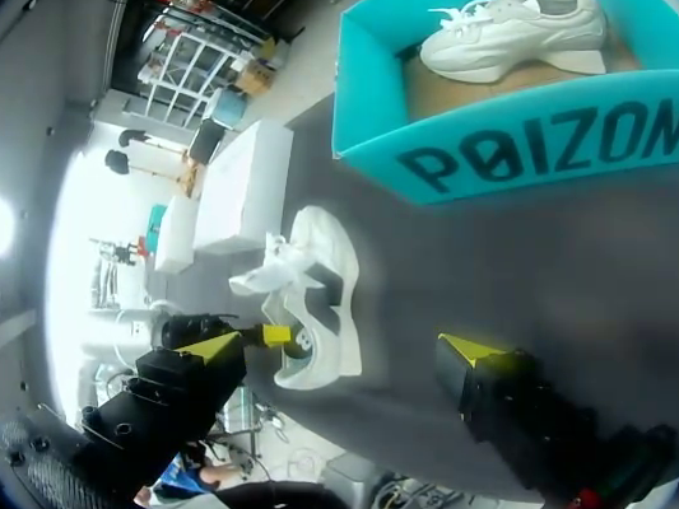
**Question:** Could you work out the distance between the teal shoebox seen at (x=543, y=148) and the shoe seen at (x=325, y=266)? Report lengths in millimeters. Format: JSON
**Answer:** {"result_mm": 317}

**Question:** Camera-to-teal shoebox seen at (x=543, y=148) range? Report lengths in millimeters. Format: JSON
**Answer:** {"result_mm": 169}

**Question:** Depth to the surface at (x=455, y=166), please. Report lengths in millimeters. Format: JSON
**Answer:** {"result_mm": 229}

